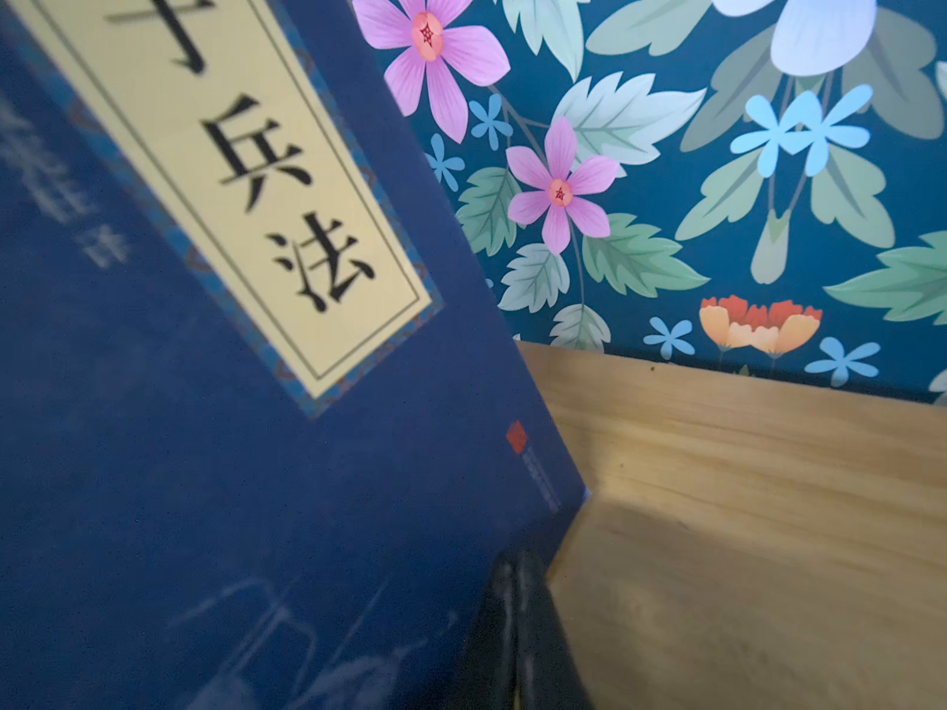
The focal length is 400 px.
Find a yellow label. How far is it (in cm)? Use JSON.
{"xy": [188, 77], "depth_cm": 5.7}
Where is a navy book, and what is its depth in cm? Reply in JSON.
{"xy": [244, 452], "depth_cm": 6.1}
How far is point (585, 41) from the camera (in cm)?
20.0
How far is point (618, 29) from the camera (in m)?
0.192
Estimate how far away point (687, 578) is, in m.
0.108
